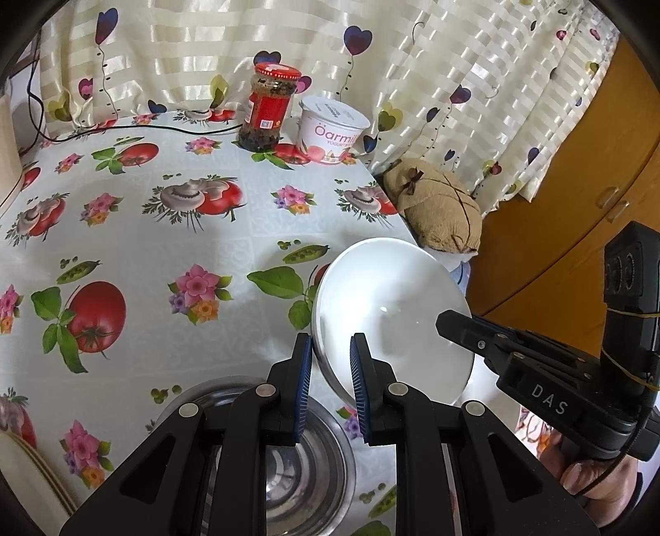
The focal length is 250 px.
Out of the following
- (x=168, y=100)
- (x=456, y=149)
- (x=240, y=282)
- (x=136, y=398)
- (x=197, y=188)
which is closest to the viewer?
(x=136, y=398)

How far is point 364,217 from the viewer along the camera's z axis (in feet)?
1.111

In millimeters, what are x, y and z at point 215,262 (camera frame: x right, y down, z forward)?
(-105, -13, 220)

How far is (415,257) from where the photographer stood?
0.548ft

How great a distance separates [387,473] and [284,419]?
17.0 cm

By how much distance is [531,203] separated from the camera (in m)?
0.636

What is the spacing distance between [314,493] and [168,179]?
35.5 cm

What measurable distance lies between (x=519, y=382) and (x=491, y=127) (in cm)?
80.1

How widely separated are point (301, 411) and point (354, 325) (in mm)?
98

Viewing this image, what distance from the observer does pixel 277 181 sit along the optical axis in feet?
1.046

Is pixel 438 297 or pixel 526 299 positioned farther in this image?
pixel 526 299

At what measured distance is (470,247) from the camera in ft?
1.854

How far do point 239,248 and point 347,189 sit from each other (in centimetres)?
20.2

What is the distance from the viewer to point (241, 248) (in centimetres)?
24.0

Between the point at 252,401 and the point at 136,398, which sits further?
the point at 136,398

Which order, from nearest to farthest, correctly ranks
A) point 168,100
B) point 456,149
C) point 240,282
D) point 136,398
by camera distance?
point 136,398 < point 240,282 < point 168,100 < point 456,149

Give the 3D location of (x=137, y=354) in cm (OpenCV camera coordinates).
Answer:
(-14.8, 6.0, 15.0)

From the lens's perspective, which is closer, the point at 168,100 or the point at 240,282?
the point at 240,282

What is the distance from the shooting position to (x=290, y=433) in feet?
0.212

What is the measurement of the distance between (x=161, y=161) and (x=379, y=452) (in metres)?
0.420

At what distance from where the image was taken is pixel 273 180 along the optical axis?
317 mm

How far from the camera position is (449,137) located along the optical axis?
60.1cm

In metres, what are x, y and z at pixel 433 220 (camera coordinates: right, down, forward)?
(0.237, -0.126, 0.527)
